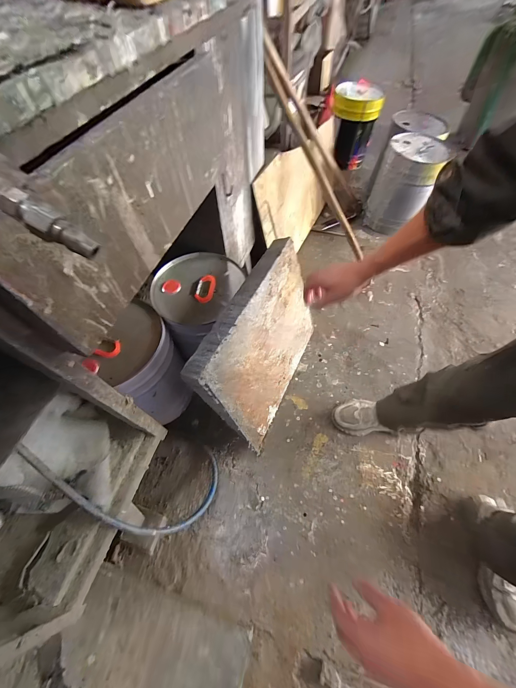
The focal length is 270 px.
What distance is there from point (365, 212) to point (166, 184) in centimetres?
120.0

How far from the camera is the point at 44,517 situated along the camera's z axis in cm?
53.3

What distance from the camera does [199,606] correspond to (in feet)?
2.090

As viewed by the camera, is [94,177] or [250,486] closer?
[94,177]

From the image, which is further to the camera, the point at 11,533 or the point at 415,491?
the point at 415,491

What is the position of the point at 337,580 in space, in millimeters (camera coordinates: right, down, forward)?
(204, 607, 689)

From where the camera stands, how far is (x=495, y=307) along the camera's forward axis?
3.592ft

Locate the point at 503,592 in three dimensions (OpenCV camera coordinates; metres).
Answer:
(0.583, 0.592, 0.640)

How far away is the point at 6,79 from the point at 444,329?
1.269 m

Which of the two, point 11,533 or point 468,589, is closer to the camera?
point 11,533

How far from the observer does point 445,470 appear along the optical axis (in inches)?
32.07

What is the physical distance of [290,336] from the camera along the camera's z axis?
871 mm

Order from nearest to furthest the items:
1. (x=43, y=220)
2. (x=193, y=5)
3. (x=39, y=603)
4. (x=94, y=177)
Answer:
(x=43, y=220), (x=94, y=177), (x=193, y=5), (x=39, y=603)

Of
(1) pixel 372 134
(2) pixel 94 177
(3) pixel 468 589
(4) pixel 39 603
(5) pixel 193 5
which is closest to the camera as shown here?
(2) pixel 94 177

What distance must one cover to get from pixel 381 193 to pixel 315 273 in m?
0.976

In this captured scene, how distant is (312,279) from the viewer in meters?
0.524

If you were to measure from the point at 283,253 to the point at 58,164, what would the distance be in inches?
21.58

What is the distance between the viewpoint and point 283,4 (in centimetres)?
83.4

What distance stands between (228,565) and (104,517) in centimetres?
35.3

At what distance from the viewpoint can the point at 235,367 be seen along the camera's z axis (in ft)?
2.086

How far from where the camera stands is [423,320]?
108.1 centimetres

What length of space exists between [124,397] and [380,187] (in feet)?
4.240

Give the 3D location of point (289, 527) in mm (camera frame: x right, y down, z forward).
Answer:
(87, 503, 737)
